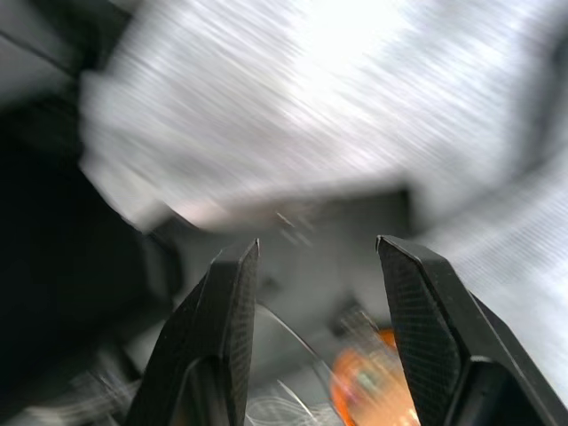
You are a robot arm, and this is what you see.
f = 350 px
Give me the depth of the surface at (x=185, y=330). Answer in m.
0.067
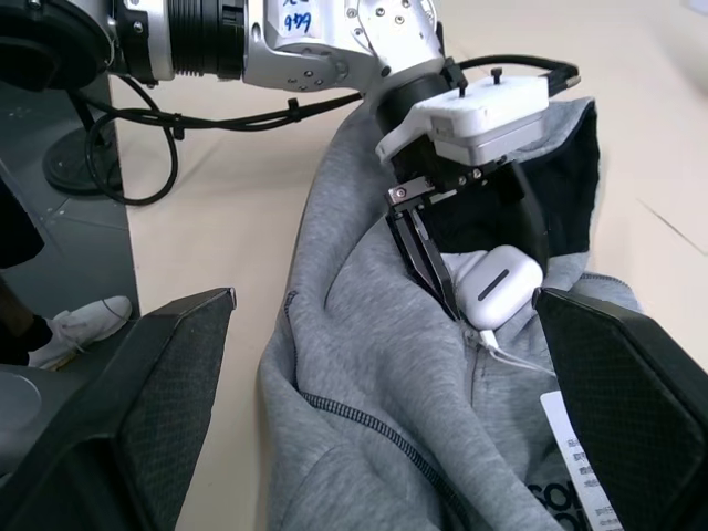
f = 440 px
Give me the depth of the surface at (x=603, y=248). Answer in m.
0.305
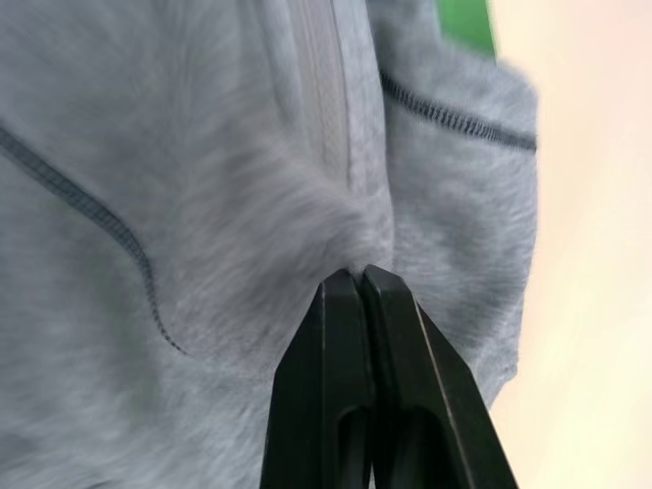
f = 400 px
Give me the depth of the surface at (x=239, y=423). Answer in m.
0.118
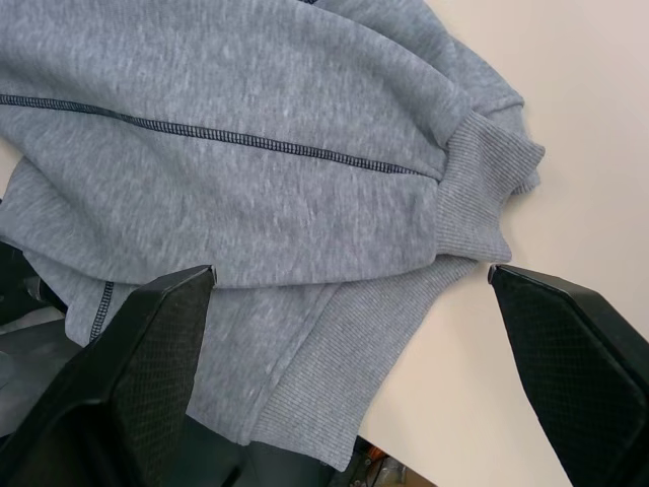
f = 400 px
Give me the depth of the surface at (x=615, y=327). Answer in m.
0.065
